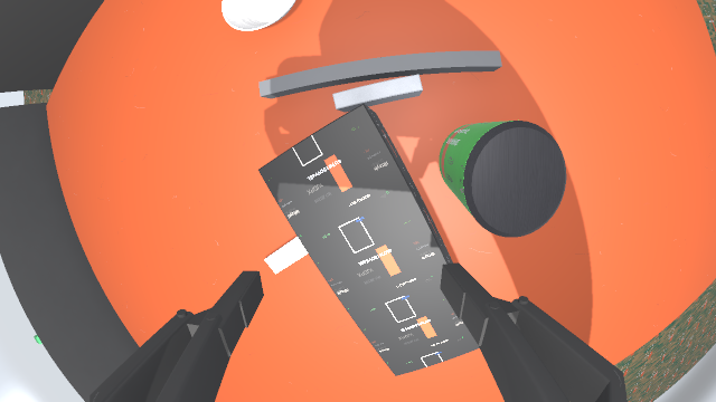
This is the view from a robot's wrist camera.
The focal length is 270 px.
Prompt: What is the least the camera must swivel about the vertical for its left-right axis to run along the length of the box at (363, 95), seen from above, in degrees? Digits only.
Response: 13

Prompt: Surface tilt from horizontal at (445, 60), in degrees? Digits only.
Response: 1

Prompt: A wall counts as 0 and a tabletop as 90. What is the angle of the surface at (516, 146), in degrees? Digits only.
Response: 90

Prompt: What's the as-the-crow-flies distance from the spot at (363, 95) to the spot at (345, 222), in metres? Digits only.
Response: 0.106

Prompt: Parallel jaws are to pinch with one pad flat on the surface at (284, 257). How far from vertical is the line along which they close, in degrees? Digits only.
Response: 0

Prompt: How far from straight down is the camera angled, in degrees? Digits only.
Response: 17

